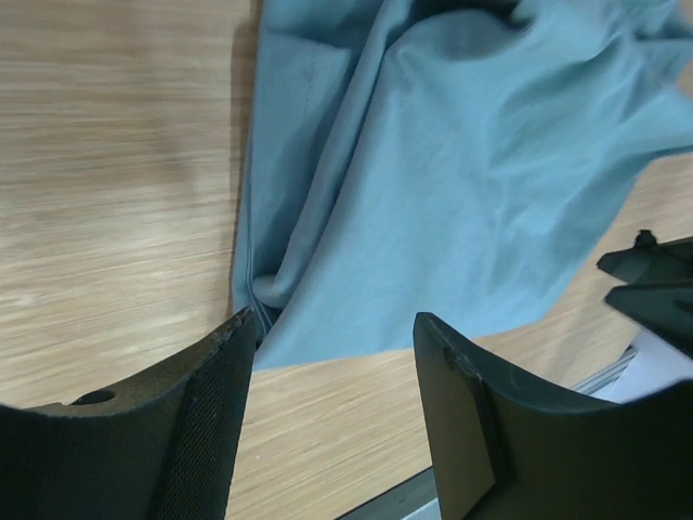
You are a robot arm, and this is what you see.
**Question:** Report the point-to-point distance between the surface at (4, 372) and the surface at (171, 176).
**Answer:** 108mm

**Question:** Report the point-to-point distance between the surface at (546, 385) and the surface at (34, 401).
**Answer:** 212mm

**Question:** Report the point-to-point distance between the surface at (33, 143) and the surface at (514, 314).
**Answer:** 293mm

**Question:** Say the depth of the surface at (33, 143).
**Answer:** 134mm

**Question:** Of the surface at (514, 314) and the surface at (34, 401), which has the smaller depth?
**Answer:** the surface at (34, 401)

**Question:** which is nearer, the surface at (526, 471) or the surface at (4, 372)
**Answer:** the surface at (526, 471)

**Question:** Order the surface at (171, 176) and the surface at (546, 385) by distance to the camera: which is closest?
**Answer:** the surface at (546, 385)

